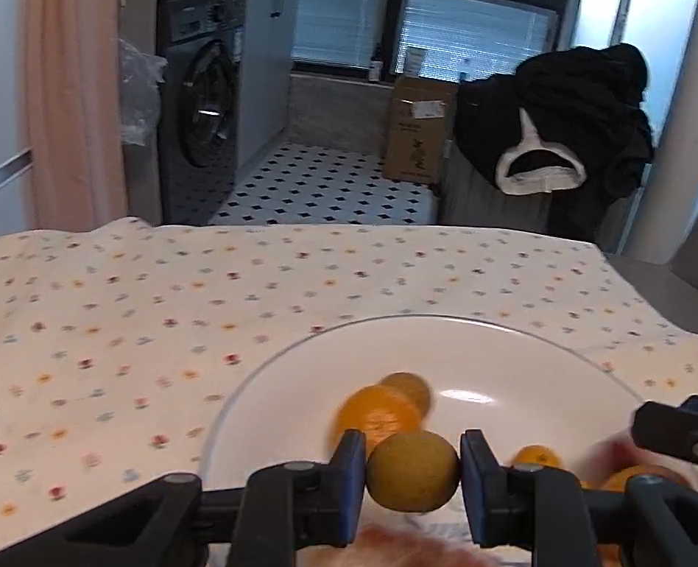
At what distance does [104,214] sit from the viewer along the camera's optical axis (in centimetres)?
118.5

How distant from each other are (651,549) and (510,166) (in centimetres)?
108.1

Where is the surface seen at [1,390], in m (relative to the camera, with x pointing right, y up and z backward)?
(-0.191, -0.054, -0.250)

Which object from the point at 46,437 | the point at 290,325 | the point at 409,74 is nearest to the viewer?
the point at 46,437

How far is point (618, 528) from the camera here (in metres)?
0.084

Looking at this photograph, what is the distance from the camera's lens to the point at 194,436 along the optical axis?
0.816 ft

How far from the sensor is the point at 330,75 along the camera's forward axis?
8.712ft

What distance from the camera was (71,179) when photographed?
106.6 centimetres

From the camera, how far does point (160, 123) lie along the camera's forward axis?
1481 mm

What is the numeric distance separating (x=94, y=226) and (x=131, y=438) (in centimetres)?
104.6

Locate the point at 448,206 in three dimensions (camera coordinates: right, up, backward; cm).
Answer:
(22.3, 17.7, -122.9)

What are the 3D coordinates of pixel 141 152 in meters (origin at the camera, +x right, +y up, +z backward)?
(-0.586, 0.366, -1.432)

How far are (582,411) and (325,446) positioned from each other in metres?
0.127

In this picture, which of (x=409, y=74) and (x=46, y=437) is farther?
(x=409, y=74)

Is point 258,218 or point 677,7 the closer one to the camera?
point 677,7

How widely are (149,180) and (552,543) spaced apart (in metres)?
1.604

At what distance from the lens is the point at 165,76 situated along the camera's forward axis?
4.695 feet

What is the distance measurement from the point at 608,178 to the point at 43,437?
1074 millimetres

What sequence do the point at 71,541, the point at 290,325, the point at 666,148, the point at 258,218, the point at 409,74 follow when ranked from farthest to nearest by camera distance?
1. the point at 409,74
2. the point at 258,218
3. the point at 666,148
4. the point at 290,325
5. the point at 71,541

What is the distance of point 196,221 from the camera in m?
1.877

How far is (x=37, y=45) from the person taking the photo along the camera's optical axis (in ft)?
2.888

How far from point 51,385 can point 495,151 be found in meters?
0.980
